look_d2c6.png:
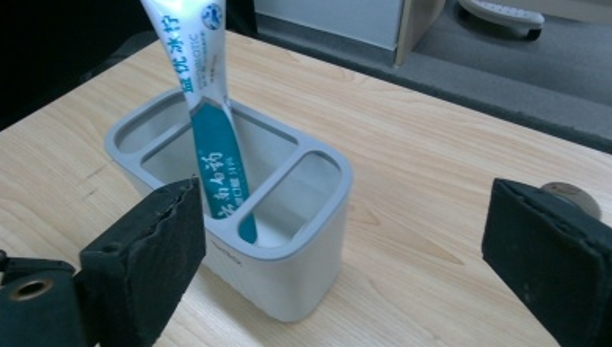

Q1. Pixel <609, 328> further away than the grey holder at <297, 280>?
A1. No

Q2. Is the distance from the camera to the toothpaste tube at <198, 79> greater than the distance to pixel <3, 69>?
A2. No

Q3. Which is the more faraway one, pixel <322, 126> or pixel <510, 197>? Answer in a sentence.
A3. Between pixel <322, 126> and pixel <510, 197>, the greater distance from the camera belongs to pixel <322, 126>.

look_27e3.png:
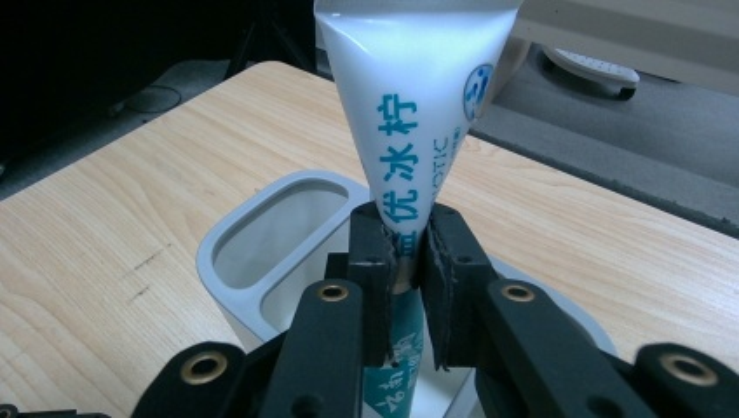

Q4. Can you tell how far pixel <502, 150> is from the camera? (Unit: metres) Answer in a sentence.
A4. Looking through the camera, pixel <502, 150> is about 0.373 m away.

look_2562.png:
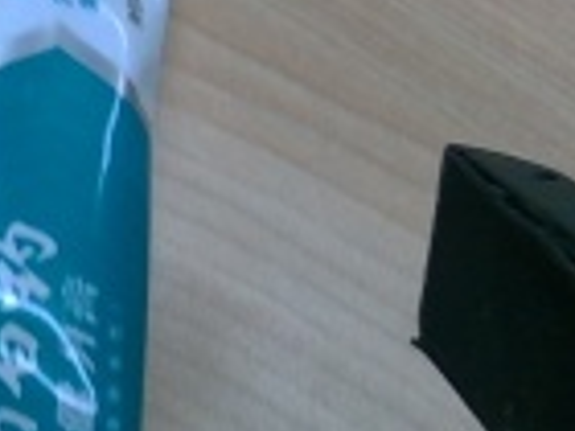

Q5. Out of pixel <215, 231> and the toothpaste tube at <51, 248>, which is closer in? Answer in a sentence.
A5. From the camera's viewpoint, the closer of pixel <215, 231> and the toothpaste tube at <51, 248> is the toothpaste tube at <51, 248>.

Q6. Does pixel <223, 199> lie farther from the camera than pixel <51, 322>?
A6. Yes

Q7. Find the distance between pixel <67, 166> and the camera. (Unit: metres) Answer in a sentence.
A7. The camera sees pixel <67, 166> at a depth of 0.132 m.

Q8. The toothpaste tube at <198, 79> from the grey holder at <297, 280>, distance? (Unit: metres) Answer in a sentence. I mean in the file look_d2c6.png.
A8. The real-world distance between the toothpaste tube at <198, 79> and the grey holder at <297, 280> is approximately 0.121 m.

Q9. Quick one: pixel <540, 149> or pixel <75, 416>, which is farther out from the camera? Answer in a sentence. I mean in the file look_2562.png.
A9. Measured from the camera, the farther of pixel <75, 416> and pixel <540, 149> is pixel <540, 149>.

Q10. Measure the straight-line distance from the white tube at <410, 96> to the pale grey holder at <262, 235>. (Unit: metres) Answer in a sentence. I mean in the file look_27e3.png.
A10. The white tube at <410, 96> and the pale grey holder at <262, 235> sit about 0.123 m from each other.

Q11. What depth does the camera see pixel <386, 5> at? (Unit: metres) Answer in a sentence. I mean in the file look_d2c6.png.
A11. Pixel <386, 5> is at a depth of 1.307 m.

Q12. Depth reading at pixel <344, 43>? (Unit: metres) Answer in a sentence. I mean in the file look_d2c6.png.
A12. The camera is separated from pixel <344, 43> by 1.514 m.

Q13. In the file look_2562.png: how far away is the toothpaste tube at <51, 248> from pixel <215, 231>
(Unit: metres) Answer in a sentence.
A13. The actual distance between pixel <215, 231> and the toothpaste tube at <51, 248> is close to 0.038 m.

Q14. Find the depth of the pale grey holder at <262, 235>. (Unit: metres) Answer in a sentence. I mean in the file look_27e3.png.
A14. Seen from the camera, the pale grey holder at <262, 235> lies at a depth of 0.177 m.

